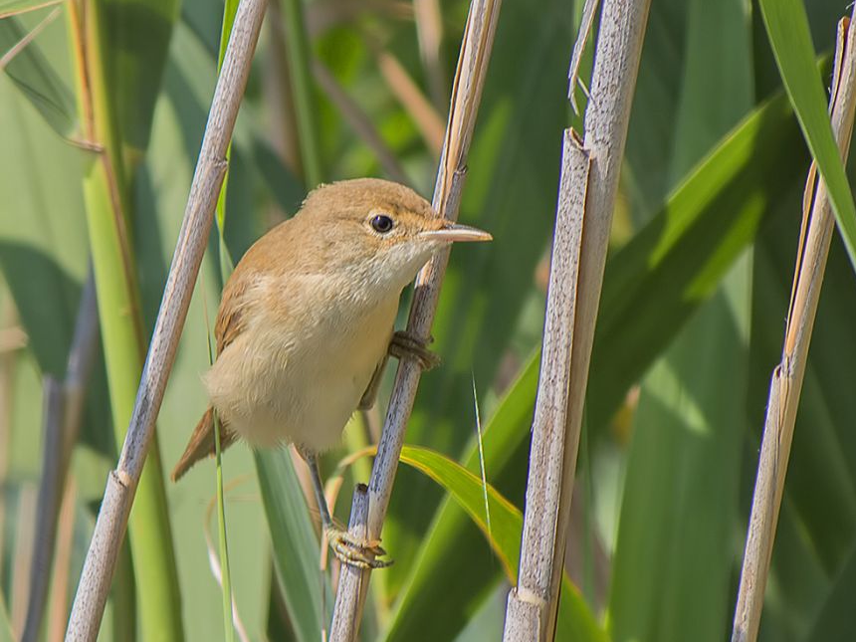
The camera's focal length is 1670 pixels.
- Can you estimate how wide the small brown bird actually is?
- 4.2 centimeters.
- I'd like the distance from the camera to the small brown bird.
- 31.2 centimeters.
